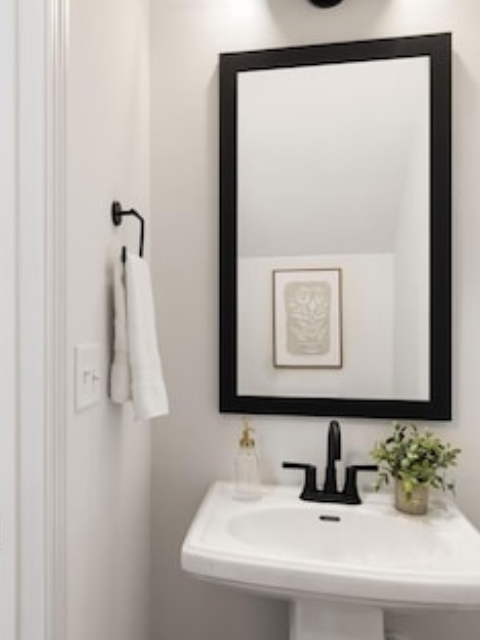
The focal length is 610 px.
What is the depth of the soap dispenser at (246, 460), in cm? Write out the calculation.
Endpoints: (247, 420), (247, 499)
Actual size: about 20.7 cm
Size in the image = 499 - 420 = 79 px
Distance = focal length * actual size / size in the image = 610 * 20.7 / 79 = 159.8 cm
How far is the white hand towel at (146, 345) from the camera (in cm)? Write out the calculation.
Endpoints: (128, 250), (151, 419)
Actual size: about 37.6 cm
Size in the image = sqrt((151 - 128)^2 + (419 - 250)^2) = 171 px
Distance = focal length * actual size / size in the image = 610 * 37.6 / 171 = 134.1 cm
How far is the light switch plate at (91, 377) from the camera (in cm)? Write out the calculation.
Endpoints: (87, 344), (87, 408)
Actual size: about 13.0 cm
Size in the image = 408 - 344 = 64 px
Distance = focal length * actual size / size in the image = 610 * 13.0 / 64 = 123.9 cm
